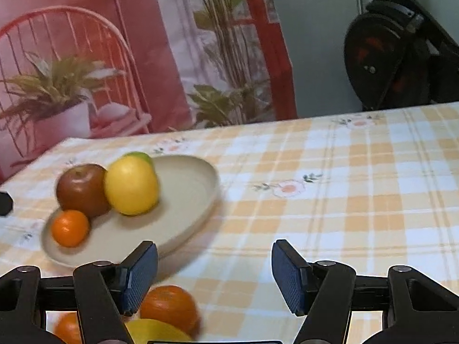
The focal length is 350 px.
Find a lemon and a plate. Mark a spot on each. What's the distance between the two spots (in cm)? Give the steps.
Lemon: pixel (131, 180), depth ≈ 33.0 cm
Plate: pixel (190, 182), depth ≈ 37.3 cm
Gap across the image ≈ 5.5 cm
Depth gap = 37.3 − 33.0 = 4.3 cm
Distance = √(gap across the image² + depth gap²) = √(5.5² + 4.3²) = 7.0 cm
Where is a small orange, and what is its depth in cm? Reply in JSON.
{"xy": [69, 228], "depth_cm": 32.0}
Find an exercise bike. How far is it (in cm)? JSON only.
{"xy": [401, 59], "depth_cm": 109.0}
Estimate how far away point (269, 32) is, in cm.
100.6
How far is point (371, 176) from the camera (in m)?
0.309
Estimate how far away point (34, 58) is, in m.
0.687
